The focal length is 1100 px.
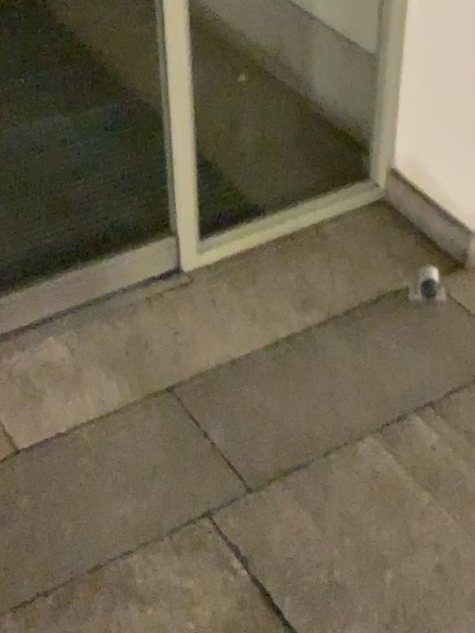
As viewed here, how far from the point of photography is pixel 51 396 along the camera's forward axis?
2497 mm

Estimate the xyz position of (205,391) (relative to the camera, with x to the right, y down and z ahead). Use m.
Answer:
(-0.07, 0.17, 2.50)

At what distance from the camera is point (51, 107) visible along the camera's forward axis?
348 centimetres

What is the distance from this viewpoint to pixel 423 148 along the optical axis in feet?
9.28

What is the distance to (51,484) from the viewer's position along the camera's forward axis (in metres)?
2.31

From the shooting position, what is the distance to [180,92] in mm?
2568

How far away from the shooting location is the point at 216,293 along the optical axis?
9.03 feet

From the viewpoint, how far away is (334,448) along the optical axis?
93.1 inches

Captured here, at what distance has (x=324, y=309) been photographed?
8.89 ft

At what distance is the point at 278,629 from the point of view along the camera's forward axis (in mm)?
2043
